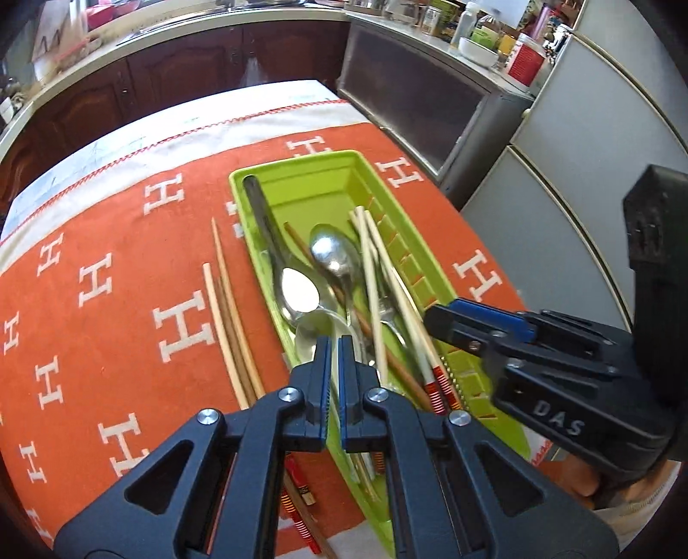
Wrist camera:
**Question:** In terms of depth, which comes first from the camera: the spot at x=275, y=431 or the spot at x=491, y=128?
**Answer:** the spot at x=275, y=431

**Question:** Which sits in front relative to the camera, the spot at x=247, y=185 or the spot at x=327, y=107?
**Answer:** the spot at x=247, y=185

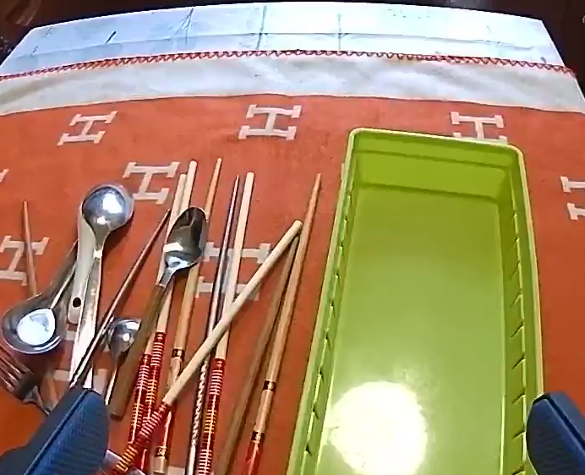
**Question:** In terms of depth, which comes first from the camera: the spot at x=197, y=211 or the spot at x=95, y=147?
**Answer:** the spot at x=197, y=211

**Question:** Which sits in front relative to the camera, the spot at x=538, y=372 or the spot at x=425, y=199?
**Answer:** the spot at x=538, y=372

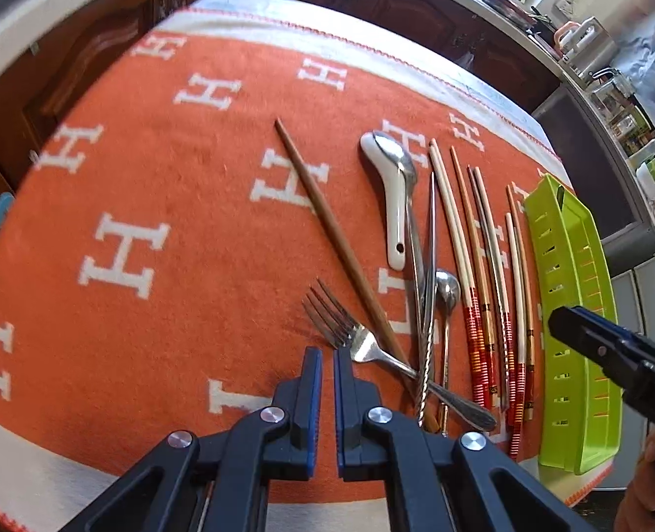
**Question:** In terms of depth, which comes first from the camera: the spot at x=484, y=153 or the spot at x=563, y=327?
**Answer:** the spot at x=563, y=327

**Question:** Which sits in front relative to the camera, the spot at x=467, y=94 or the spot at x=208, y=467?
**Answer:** the spot at x=208, y=467

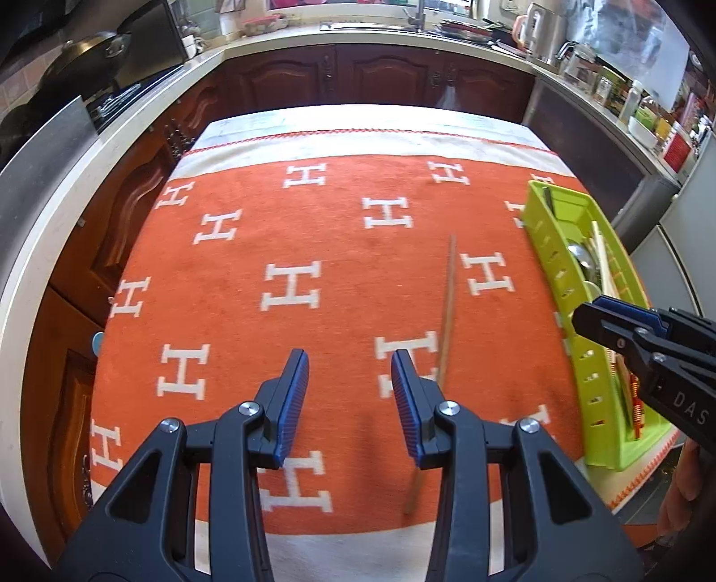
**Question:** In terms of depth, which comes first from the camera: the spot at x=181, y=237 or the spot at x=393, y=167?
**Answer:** the spot at x=181, y=237

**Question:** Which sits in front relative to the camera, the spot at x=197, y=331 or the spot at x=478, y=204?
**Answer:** the spot at x=197, y=331

